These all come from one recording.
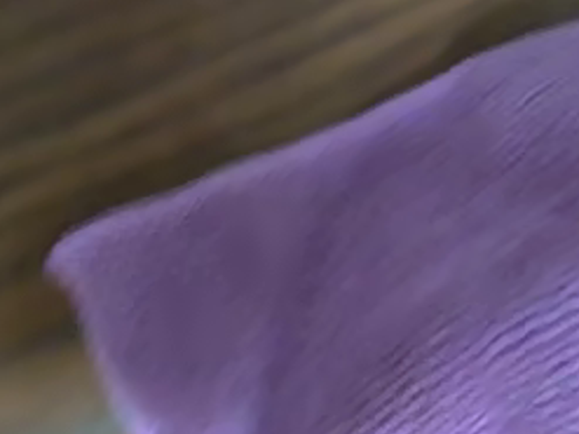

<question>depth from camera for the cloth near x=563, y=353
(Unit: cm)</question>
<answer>10.3</answer>
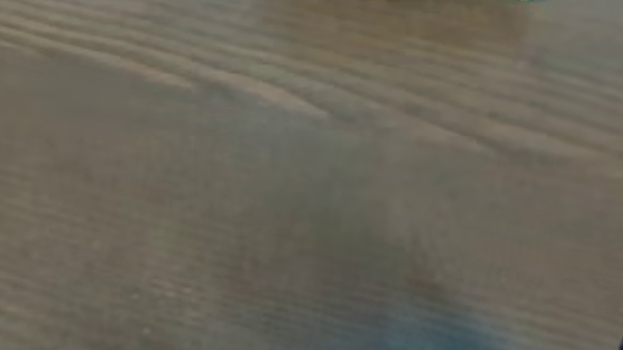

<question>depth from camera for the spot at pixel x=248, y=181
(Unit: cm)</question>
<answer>29.7</answer>
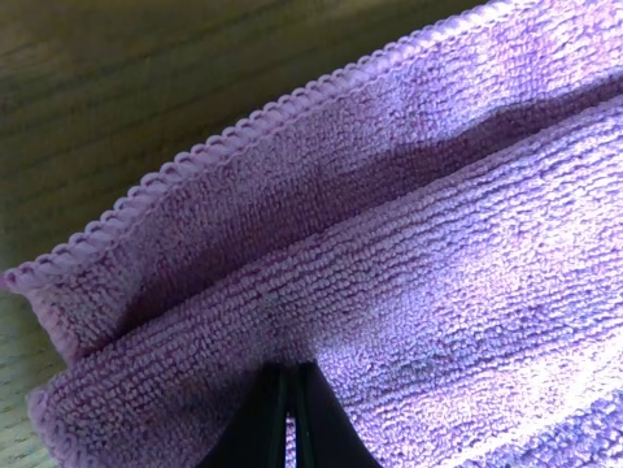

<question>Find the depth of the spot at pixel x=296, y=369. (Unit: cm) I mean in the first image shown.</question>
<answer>12.0</answer>
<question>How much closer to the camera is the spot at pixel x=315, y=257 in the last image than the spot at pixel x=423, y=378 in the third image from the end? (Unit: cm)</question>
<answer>2.7</answer>
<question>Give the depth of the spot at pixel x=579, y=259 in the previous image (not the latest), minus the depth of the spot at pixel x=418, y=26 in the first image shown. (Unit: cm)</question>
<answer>14.7</answer>
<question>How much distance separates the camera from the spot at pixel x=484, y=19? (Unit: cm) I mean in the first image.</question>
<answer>14.7</answer>
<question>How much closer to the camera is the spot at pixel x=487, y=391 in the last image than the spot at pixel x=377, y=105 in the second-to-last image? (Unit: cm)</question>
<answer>23.9</answer>
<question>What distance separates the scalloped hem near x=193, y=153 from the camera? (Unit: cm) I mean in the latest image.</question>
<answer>7.7</answer>
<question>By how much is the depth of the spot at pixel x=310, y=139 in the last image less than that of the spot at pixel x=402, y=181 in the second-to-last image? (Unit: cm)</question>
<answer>22.3</answer>
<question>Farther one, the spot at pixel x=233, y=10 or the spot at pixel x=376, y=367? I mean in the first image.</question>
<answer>spot at pixel x=233, y=10</answer>
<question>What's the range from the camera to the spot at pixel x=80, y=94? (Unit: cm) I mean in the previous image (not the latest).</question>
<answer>31.9</answer>
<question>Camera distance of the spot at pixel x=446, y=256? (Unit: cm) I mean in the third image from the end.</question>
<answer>11.6</answer>
